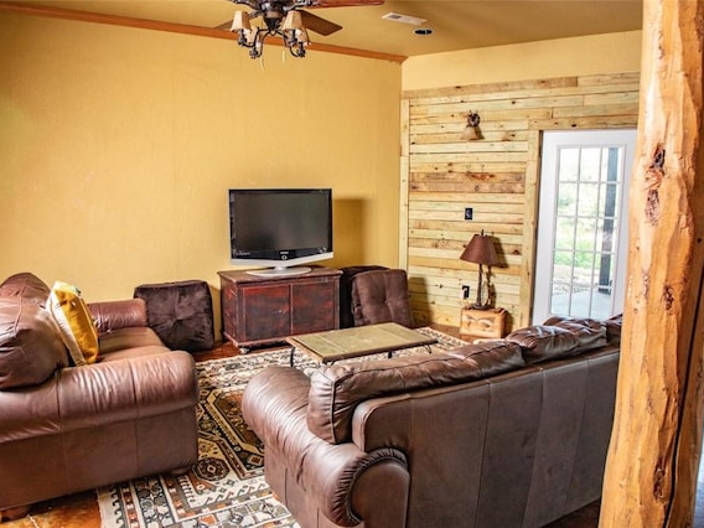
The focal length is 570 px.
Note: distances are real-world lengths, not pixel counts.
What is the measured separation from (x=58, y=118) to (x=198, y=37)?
1.31 meters

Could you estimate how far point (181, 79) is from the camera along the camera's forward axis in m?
4.77

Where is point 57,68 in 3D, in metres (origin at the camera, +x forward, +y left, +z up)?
(4.31, 2.23, 1.48)

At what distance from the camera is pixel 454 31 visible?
4838 millimetres

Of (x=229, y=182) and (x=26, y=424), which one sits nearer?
(x=26, y=424)

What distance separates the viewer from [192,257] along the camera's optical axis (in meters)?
5.02

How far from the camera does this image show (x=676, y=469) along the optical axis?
1.54 m

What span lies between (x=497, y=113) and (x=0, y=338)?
14.9ft

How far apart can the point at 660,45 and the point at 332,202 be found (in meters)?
4.29

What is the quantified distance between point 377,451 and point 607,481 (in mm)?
687

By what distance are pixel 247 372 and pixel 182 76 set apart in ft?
8.26

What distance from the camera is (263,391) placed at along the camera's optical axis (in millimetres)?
2411

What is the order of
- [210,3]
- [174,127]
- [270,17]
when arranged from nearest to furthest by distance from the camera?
[270,17]
[210,3]
[174,127]

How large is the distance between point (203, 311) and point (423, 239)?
7.92 ft

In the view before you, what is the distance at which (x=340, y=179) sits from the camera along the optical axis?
5.71 m

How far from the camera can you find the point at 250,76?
16.7 feet

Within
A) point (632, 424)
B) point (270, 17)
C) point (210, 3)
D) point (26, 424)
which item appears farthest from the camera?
point (210, 3)

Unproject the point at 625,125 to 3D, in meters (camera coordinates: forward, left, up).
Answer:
(4.83, -2.31, 1.17)

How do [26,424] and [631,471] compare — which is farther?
[26,424]

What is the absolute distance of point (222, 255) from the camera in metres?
5.16

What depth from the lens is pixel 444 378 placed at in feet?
6.58

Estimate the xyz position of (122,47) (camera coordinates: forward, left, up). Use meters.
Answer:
(4.52, 1.83, 1.72)

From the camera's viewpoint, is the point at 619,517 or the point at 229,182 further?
the point at 229,182
